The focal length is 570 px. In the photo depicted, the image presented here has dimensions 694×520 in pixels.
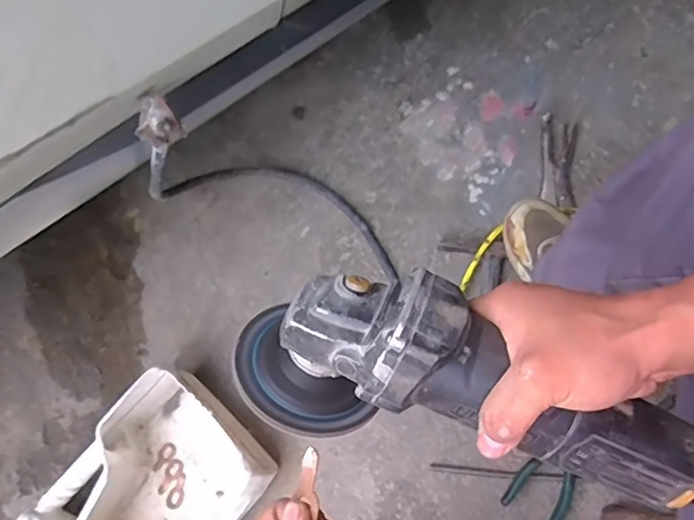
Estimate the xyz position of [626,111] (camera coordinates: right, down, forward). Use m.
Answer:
(0.427, -0.223, 0.842)

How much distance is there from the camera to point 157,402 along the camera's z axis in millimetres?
804

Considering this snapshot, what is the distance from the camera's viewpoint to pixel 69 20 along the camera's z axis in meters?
0.99

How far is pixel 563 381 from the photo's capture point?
0.26 m

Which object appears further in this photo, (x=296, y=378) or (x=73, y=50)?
(x=73, y=50)

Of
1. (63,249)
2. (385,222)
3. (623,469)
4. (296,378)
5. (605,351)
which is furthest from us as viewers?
(63,249)

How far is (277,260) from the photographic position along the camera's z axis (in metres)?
0.84

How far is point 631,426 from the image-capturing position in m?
0.28

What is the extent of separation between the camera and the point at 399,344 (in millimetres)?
278

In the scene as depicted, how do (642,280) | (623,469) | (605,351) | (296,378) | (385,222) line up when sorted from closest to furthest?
(605,351)
(623,469)
(296,378)
(642,280)
(385,222)

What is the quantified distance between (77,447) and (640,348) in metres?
0.79

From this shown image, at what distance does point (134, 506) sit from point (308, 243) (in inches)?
16.91

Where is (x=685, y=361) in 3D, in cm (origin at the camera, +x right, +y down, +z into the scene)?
(17.0, 5.1, 26.0)

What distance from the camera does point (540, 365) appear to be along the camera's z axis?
0.26 meters

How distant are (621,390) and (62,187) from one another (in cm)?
89.8

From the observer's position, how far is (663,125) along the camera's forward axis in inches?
32.87

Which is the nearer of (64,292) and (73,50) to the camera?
(64,292)

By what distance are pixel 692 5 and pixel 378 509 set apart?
0.88m

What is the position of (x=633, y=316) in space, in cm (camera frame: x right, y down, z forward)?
(14.4, 2.8, 26.6)

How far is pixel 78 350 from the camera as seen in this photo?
868 millimetres

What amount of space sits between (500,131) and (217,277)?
0.47 meters

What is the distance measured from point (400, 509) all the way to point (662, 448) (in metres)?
0.49

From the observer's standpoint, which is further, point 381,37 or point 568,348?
point 381,37
